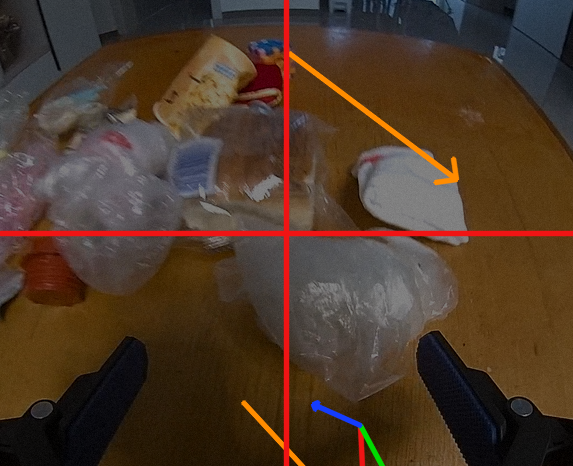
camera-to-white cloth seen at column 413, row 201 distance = 17.6 centimeters
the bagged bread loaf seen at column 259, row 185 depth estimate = 14.7 centimeters
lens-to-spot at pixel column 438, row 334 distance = 9.5 centimeters
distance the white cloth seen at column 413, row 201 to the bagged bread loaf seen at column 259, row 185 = 8.8 centimeters
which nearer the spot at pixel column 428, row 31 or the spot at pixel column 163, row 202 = the spot at pixel column 163, row 202
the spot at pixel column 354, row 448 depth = 11.9 centimeters
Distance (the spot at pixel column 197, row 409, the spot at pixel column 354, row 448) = 7.2 centimeters
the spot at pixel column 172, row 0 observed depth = 271.2 centimeters
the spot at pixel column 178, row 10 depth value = 243.9 centimeters
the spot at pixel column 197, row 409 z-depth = 12.8 centimeters
